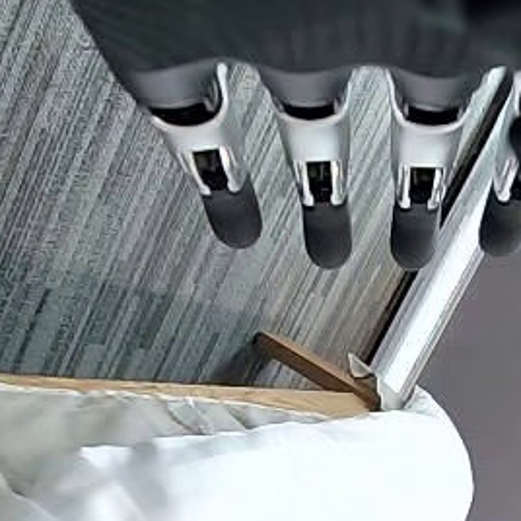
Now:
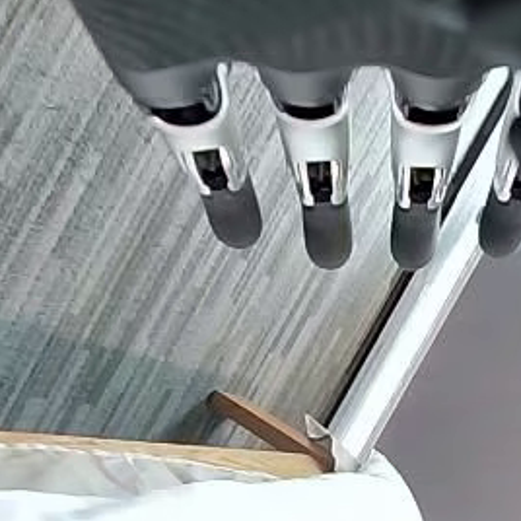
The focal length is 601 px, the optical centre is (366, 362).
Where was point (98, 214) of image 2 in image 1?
[138, 157]
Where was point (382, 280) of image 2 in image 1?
hidden
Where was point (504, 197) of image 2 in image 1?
on the gripper
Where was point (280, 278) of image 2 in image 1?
hidden
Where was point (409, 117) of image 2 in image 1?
on the gripper
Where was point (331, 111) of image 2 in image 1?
on the gripper
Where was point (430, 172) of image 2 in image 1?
on the gripper
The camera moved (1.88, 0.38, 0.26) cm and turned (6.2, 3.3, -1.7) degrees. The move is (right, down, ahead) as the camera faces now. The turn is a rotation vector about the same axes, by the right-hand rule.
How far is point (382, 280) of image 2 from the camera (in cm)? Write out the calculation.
Same point in image 1: hidden, so can't triangulate
Estimated depth ≈ 160.8 cm
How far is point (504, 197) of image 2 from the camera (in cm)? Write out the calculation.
Same point in image 1: it moves with the camera, so can't triangulate
Estimated depth ≈ 15.1 cm
